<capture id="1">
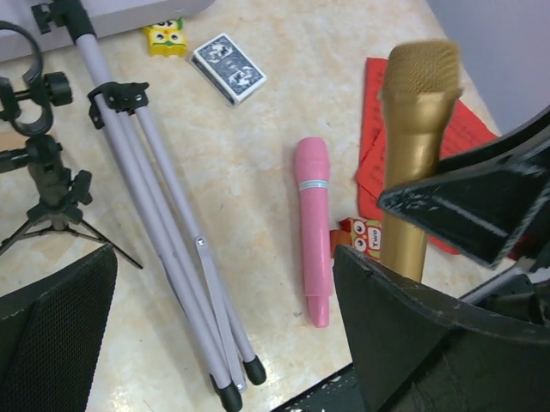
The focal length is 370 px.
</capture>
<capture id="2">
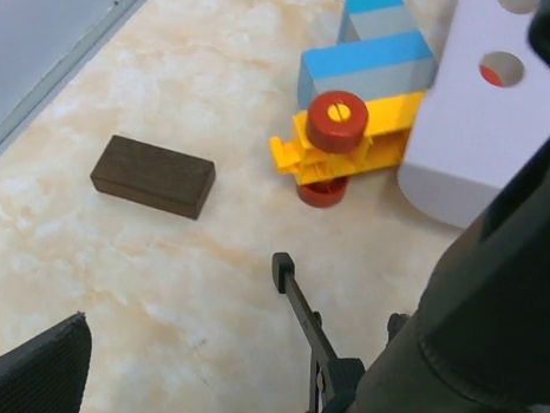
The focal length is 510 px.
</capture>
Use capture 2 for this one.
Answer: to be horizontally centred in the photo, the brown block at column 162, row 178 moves right.
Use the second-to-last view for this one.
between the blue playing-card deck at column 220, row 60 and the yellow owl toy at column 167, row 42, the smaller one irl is the yellow owl toy.
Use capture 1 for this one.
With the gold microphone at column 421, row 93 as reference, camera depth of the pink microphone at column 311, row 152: farther.
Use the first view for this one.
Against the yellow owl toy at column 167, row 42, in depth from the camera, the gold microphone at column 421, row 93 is closer.
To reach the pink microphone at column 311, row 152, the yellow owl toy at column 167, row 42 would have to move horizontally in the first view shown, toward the right.
